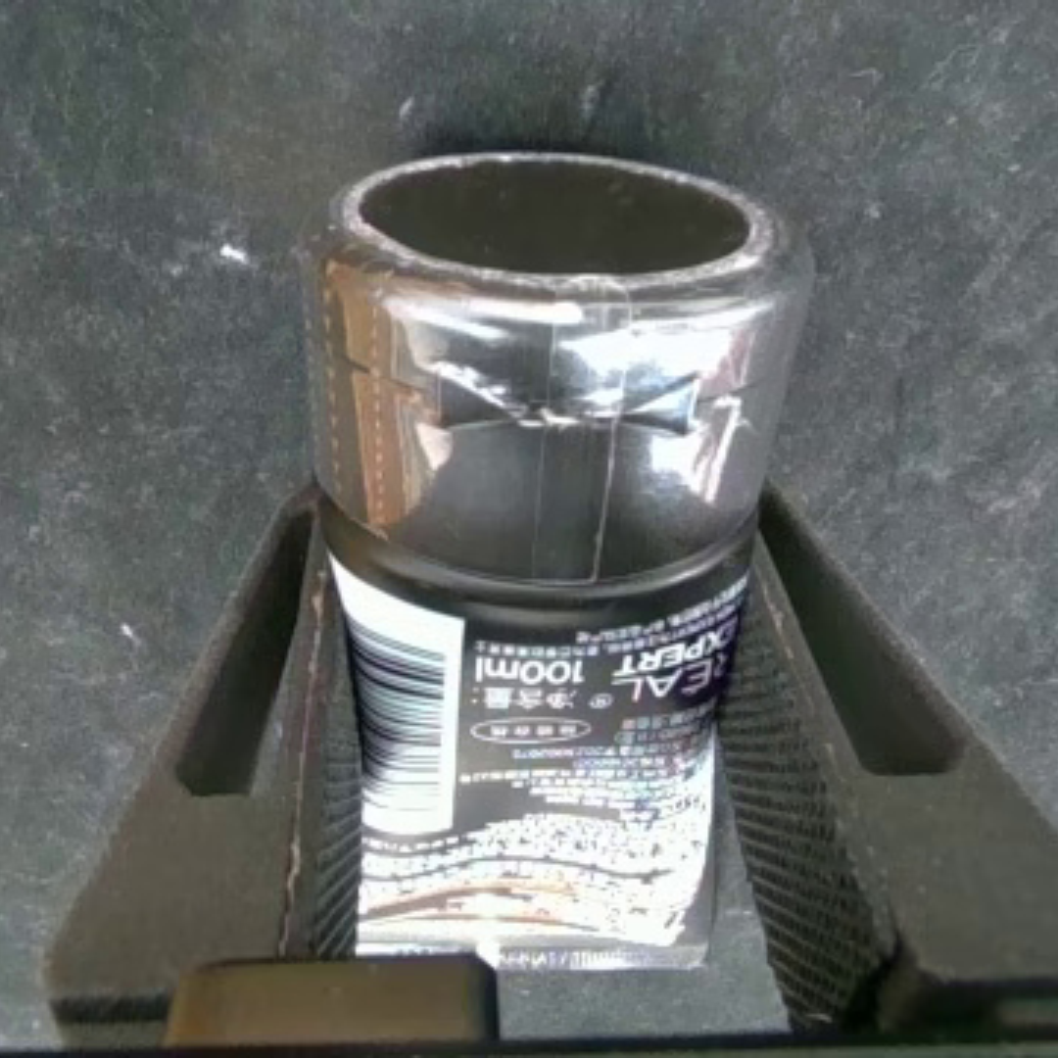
What's the spatial distance between the barcode label seen at (x=407, y=636) and the black printed squeeze tube seen at (x=556, y=295)?
a: 4 cm b: 7 cm
=> a: 4 cm
Compute the depth of the barcode label seen at (x=407, y=636) in camera coordinates.
a: 9 cm b: 14 cm c: 21 cm
=> a: 9 cm
What distance is the black printed squeeze tube seen at (x=556, y=295) from the camera at?
a: 4 cm b: 7 cm
=> b: 7 cm
Report the longest visible dimension of the black printed squeeze tube seen at (x=556, y=295).
a: 9 cm b: 5 cm
=> a: 9 cm
How much jaw opening does the black printed squeeze tube seen at (x=556, y=295) require? No need to be exact.
=> 4 cm
